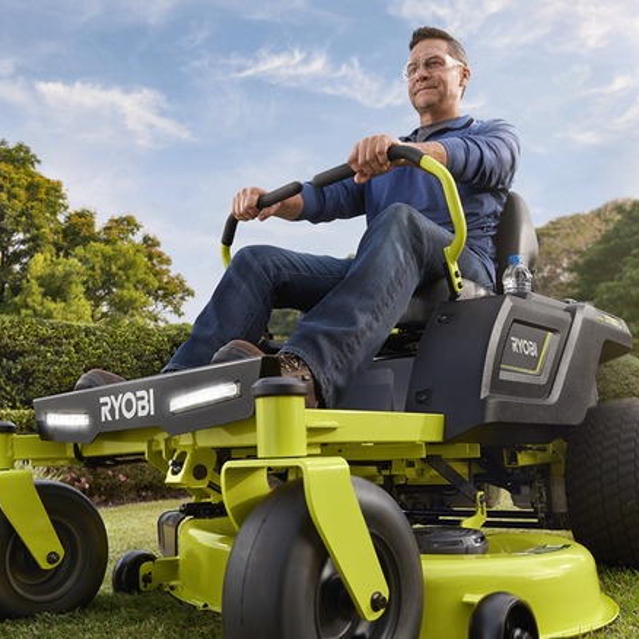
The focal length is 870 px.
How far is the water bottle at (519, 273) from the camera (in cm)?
257.2
